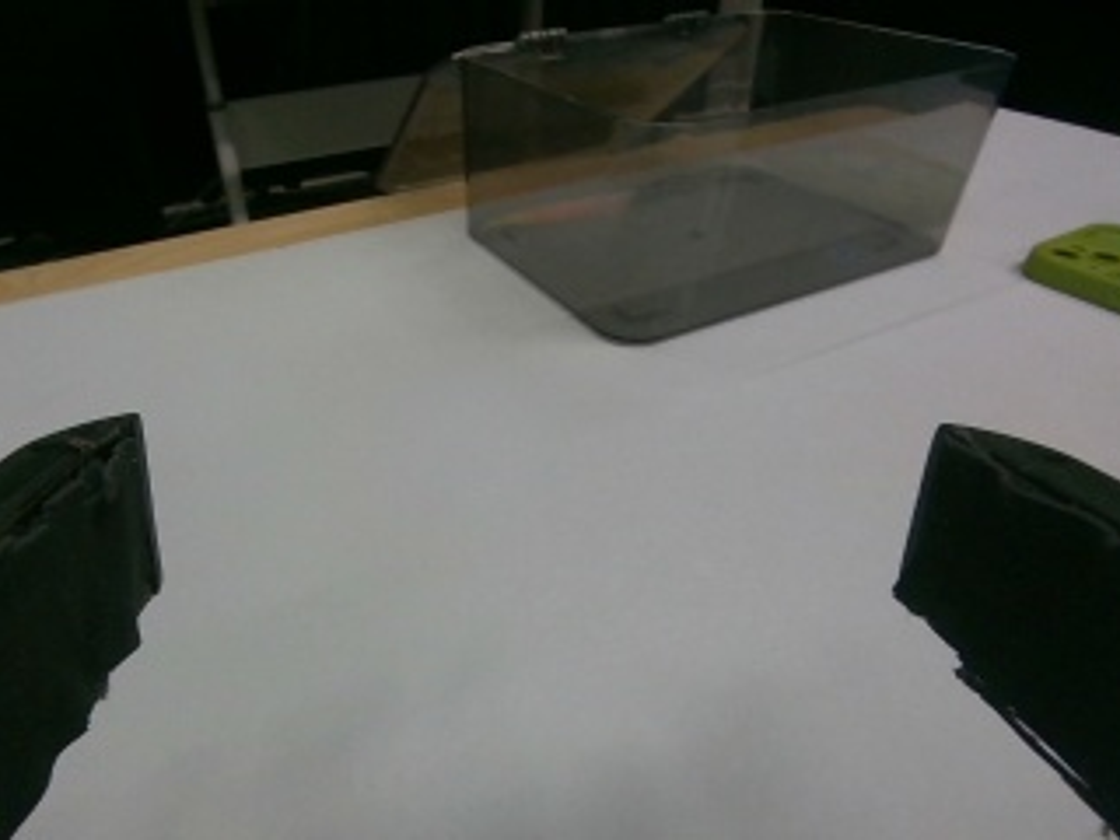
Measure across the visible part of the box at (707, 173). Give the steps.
Actual size ≈ 25.8 cm
Endpoints: (470, 207), (986, 134)
Apparent size = √((986 - 470)² + (207 - 134)²) = 521 px
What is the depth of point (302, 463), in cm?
28.2
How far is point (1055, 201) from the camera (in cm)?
46.4
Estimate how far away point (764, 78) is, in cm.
48.3
